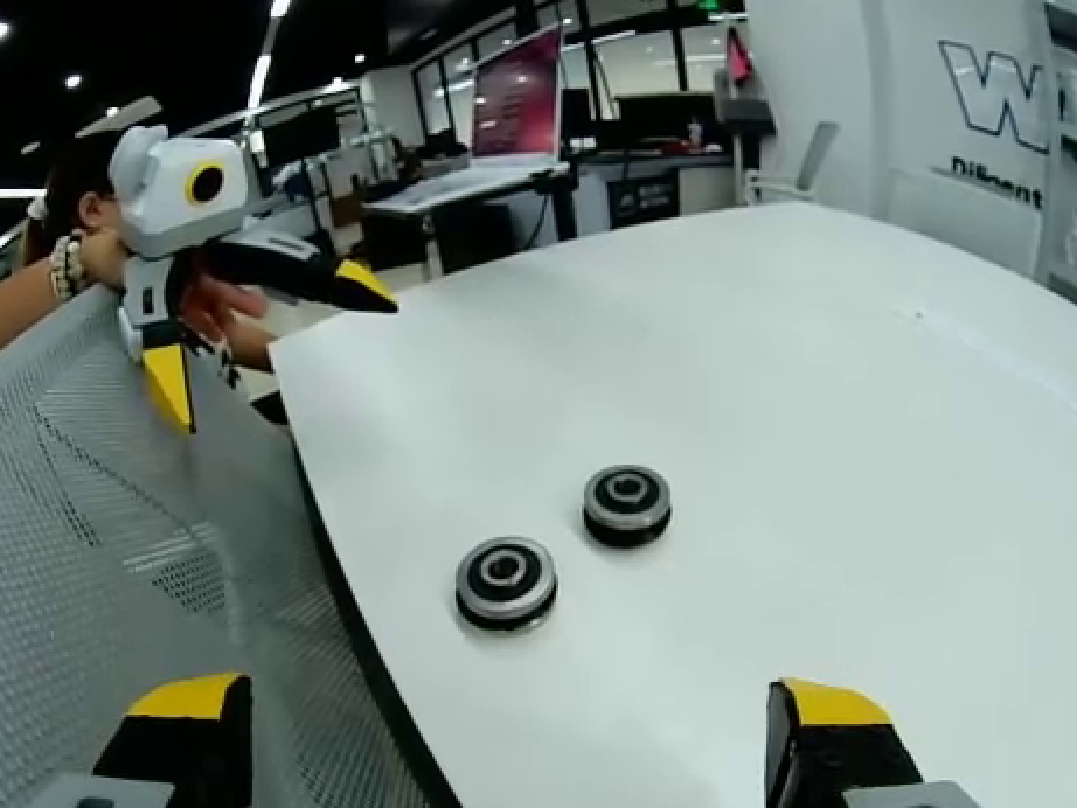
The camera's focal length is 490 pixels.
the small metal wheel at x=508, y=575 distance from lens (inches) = 8
